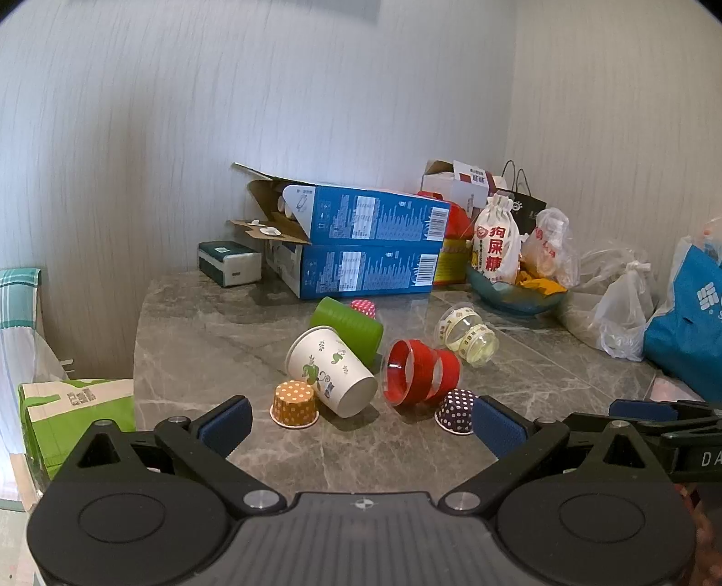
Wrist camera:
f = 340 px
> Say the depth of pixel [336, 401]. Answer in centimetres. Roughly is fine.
I'd say 30 cm.
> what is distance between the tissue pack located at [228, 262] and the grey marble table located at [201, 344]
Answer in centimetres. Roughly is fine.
About 23 cm, straight-line.
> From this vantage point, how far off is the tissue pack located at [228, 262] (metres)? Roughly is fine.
Looks like 0.61 m.
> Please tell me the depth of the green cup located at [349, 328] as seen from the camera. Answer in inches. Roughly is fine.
16 in or so.
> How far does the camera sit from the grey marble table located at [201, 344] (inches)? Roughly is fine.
It's about 17 in away.
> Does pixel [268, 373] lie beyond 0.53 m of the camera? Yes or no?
No.
